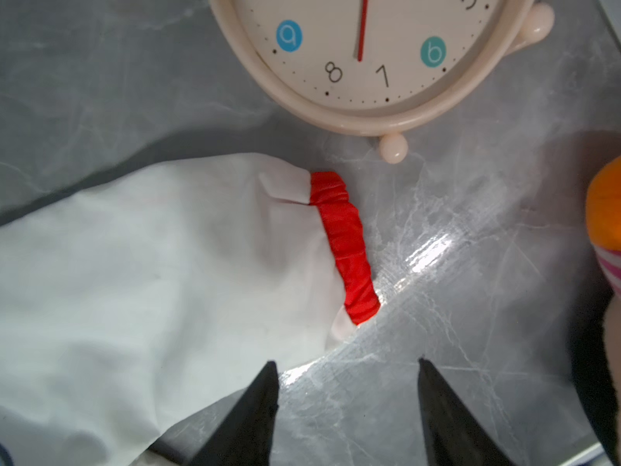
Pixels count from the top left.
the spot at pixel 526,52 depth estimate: 0.119 m
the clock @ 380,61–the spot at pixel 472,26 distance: 0.038 m
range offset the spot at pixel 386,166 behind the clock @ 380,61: 0.040 m
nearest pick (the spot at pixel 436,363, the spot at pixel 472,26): The spot at pixel 472,26
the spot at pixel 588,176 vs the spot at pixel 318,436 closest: The spot at pixel 588,176
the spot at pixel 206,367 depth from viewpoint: 0.154 m
